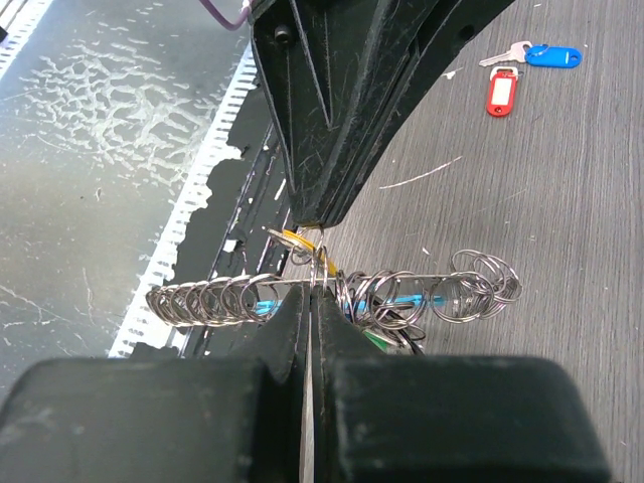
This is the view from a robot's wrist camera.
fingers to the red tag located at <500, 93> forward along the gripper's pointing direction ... 265 mm
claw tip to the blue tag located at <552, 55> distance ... 379 mm
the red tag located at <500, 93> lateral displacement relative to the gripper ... 175 mm right
